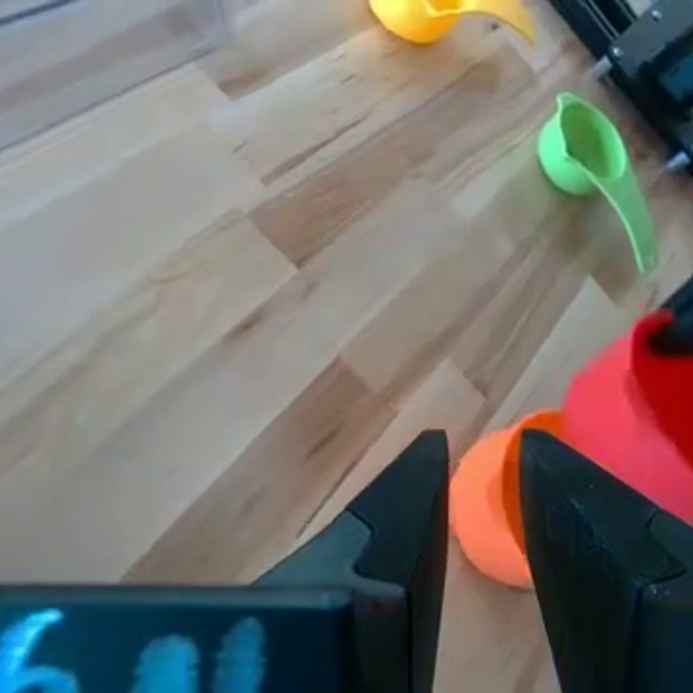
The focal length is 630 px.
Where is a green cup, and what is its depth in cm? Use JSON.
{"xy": [591, 158], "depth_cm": 45.7}
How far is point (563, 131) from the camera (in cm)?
43.2
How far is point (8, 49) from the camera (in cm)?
27.9
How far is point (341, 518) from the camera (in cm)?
7.2
